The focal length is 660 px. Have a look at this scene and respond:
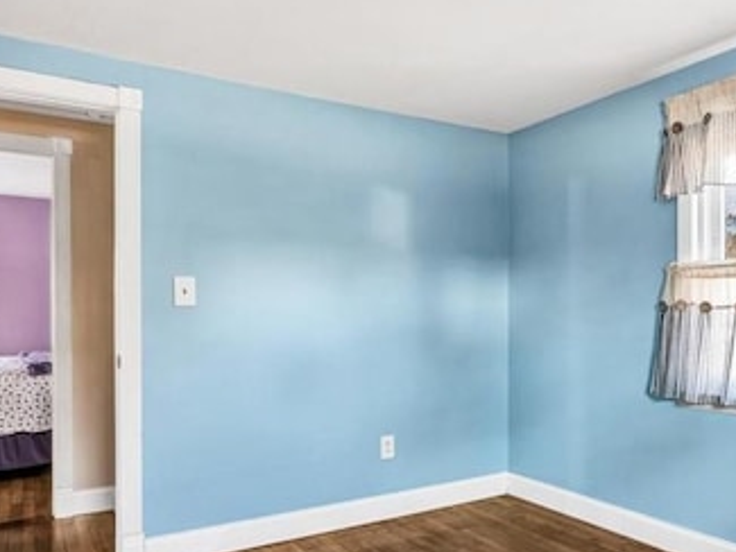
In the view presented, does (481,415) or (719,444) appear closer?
(719,444)

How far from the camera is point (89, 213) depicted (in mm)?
4263

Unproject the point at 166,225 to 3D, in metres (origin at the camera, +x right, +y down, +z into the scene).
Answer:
(-0.88, -0.22, 3.19)

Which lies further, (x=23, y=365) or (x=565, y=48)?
(x=23, y=365)

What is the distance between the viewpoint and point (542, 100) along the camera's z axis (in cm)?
345

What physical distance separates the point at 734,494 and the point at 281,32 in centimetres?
267

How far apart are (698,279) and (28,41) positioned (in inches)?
117

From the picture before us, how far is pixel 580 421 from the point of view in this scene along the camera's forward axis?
11.2 ft

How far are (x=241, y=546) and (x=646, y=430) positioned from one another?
2030 millimetres

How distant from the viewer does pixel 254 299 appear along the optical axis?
3.33 m

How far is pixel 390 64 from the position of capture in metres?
3.07

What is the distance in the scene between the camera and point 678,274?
112 inches

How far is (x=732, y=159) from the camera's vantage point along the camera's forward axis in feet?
8.59

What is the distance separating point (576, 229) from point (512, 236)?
567 millimetres

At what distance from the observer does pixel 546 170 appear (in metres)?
3.76

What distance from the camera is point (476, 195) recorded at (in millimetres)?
3982

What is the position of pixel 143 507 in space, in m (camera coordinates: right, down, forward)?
(-0.97, 1.04, 3.06)

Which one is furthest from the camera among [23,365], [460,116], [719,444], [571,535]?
[23,365]

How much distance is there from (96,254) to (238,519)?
191cm

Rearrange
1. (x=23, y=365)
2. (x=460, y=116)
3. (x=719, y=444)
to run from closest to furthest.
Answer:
1. (x=719, y=444)
2. (x=460, y=116)
3. (x=23, y=365)

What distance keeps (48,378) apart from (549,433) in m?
3.56

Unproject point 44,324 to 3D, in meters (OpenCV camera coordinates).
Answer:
(-3.50, 0.58, 7.96)

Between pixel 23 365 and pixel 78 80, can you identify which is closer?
pixel 78 80
